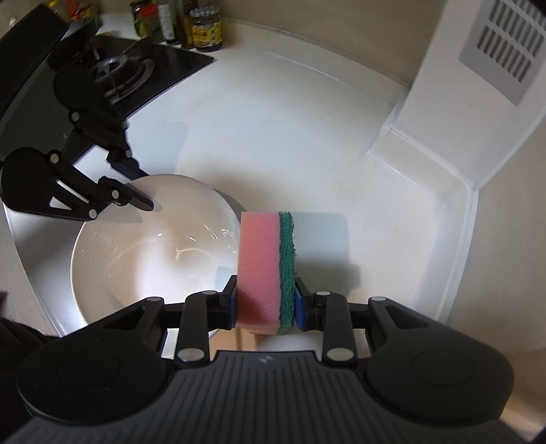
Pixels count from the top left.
Question: Distance of the surface at (413, 114) from the lens (meters)?
Answer: 0.252 m.

Question: what is distance of the surface at (322, 140) to the camera
Report lengths in meters.
Answer: 0.336 m.

Question: What's the distance to the surface at (286, 323) from the camera position (meters)?
Answer: 0.112 m.

Question: Quick one: depth of the surface at (287, 250) (meters)?
Answer: 0.129 m.

Question: please estimate depth for the surface at (401, 200)
Report lengths in meters.
Answer: 0.297 m.

Question: What depth does the camera see the surface at (279, 155) at (meters)?
Answer: 0.321 m.

Question: I'm wondering how far the surface at (279, 155) is from the surface at (100, 262). Report lengths in meters.
Answer: 0.243 m.

